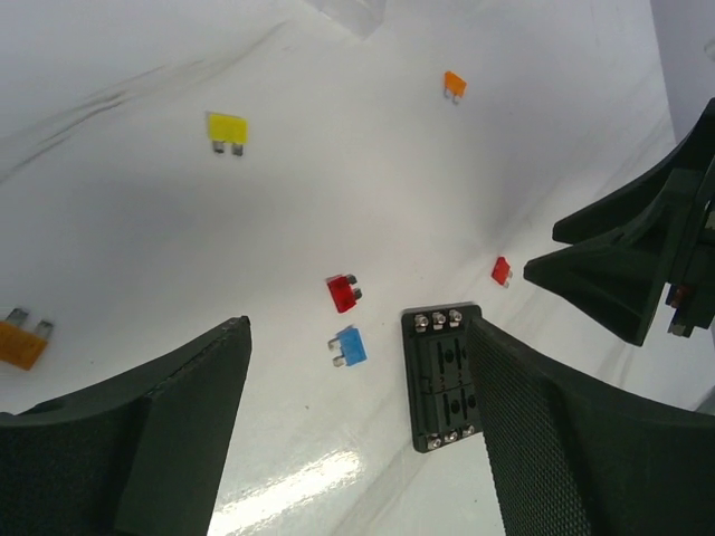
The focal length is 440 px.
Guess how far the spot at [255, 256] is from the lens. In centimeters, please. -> 22.2 cm
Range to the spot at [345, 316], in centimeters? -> 25.0 cm
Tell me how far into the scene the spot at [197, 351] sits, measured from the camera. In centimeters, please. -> 11.2 cm
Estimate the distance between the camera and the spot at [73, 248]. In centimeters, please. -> 17.9 cm
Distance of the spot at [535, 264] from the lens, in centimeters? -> 28.2 cm
